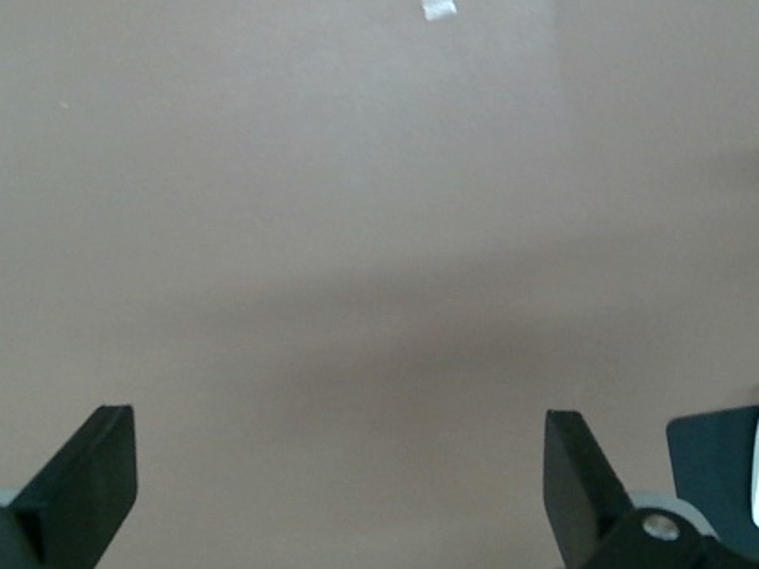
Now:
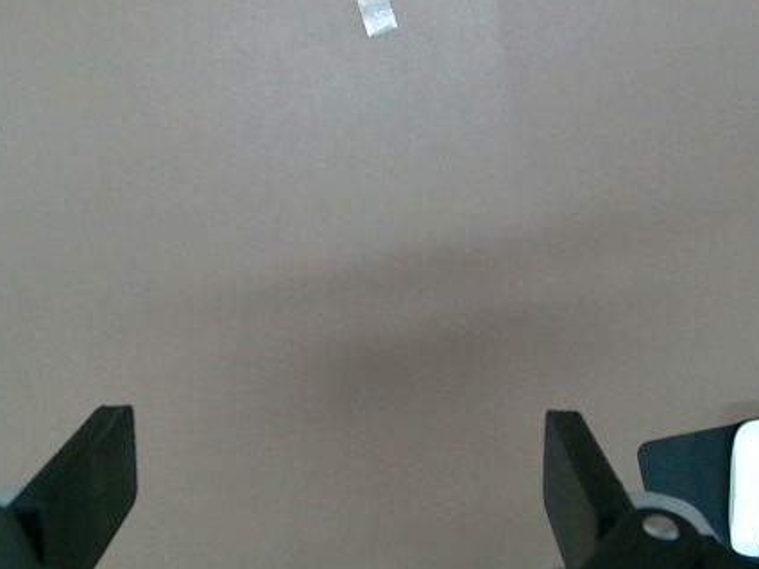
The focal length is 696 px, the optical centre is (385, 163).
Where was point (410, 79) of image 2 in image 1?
[465, 62]
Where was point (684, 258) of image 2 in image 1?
[718, 244]
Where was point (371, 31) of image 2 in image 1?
[430, 15]
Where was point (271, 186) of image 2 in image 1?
[327, 160]
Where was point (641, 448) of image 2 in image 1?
[670, 425]
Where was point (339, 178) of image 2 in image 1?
[393, 154]
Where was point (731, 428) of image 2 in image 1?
[756, 408]
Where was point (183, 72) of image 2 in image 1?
[247, 46]
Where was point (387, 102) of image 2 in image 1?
[442, 84]
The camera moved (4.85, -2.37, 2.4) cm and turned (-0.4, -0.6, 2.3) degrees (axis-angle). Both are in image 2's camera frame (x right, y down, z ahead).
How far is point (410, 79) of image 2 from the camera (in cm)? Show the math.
Match in image 1: (465, 62)
Lens distortion: small
Without the rotation = (465, 62) rotated by (0.4, 0.6, -2.3) degrees = (468, 54)
Shift in x = 468 - 410 = 58 px
Pixels from centre = 468 - 385 = 83 px
Depth = (focal length * move right - pixels from centre * move ahead) / shift = (696 * 4.85 - 83 * 2.4) / 58 = (3375.6 - 199.2) / 58 = 3176.4 / 58 = 54.8 cm
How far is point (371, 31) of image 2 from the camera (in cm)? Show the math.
Match in image 1: (430, 15)
Lens distortion: small
Without the rotation = (430, 15) rotated by (0.4, 0.6, -2.3) degrees = (431, 8)
Shift in x = 431 - 371 = 60 px
Pixels from centre = 431 - 385 = 46 px
Depth = (focal length * move right - pixels from centre * move ahead) / shift = (696 * 4.85 - 46 * 2.4) / 60 = (3375.6 - 110.4) / 60 = 3265.2 / 60 = 54.4 cm
